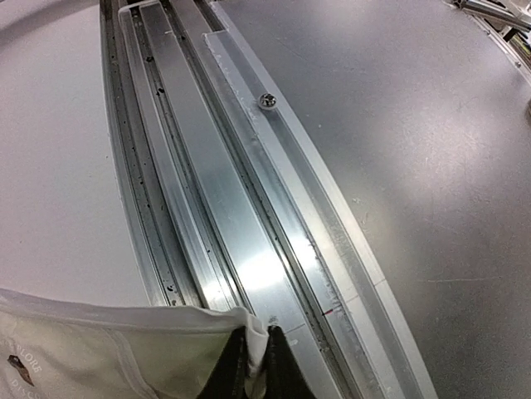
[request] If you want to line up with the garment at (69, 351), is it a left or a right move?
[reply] Left.
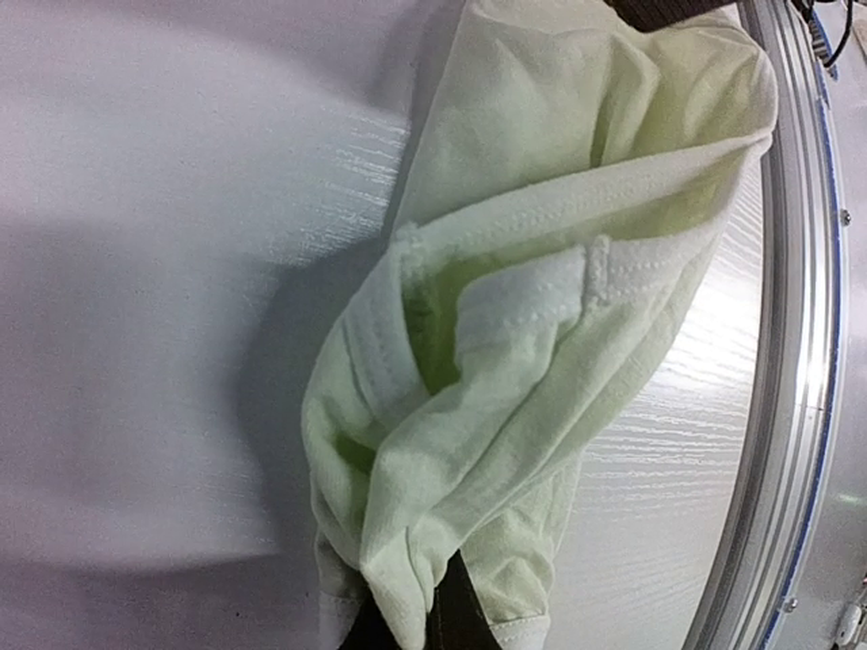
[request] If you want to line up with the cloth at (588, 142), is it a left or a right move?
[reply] Right.
